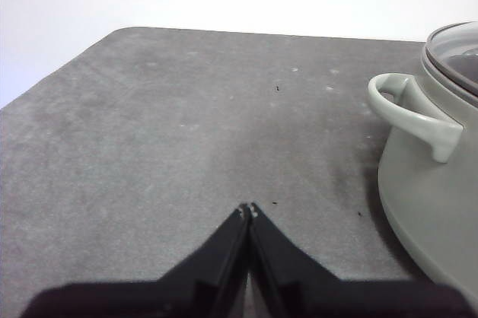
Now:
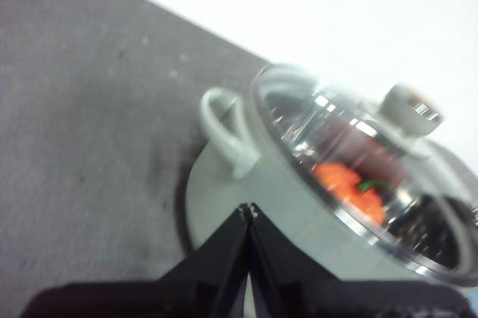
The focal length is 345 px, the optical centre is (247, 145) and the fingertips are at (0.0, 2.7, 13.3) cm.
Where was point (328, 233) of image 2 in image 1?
out of view
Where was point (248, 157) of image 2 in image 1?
[449, 131]
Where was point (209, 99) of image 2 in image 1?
[377, 85]
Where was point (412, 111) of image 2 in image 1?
out of view
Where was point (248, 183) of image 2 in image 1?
[457, 162]
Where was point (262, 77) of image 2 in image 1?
[433, 44]
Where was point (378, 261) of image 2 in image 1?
out of view
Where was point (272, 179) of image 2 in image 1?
out of view
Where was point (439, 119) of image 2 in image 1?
out of view
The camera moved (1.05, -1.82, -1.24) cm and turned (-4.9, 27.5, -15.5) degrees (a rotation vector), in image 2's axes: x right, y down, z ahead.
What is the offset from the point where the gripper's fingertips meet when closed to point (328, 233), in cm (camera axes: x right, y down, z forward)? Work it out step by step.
Match in image 1: out of view, so can't triangulate
Estimated depth: about 20.9 cm
Right of the camera = (x - centre x) * depth / focal length = (328 - 247) * 20.9 / 345 = 4.9 cm
Down from the camera = (y - centre y) * depth / focal length = (233 - 145) * 20.9 / 345 = 5.3 cm
Offset = (right, down, depth) - fingertips = (4.9, 5.3, 20.9) - (0.0, 2.7, 13.3) = (4.9, 2.6, 7.6) cm
Between the fingers? no
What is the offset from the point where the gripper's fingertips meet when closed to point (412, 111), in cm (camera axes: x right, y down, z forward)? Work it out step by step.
Match in image 1: out of view, so can't triangulate
Estimated depth: about 25.8 cm
Right of the camera = (x - centre x) * depth / focal length = (412 - 247) * 25.8 / 345 = 12.3 cm
Down from the camera = (y - centre y) * depth / focal length = (111 - 145) * 25.8 / 345 = -2.5 cm
Offset = (right, down, depth) - fingertips = (12.3, -2.5, 25.8) - (0.0, 2.7, 13.3) = (12.3, -5.2, 12.5) cm
Between the fingers? no
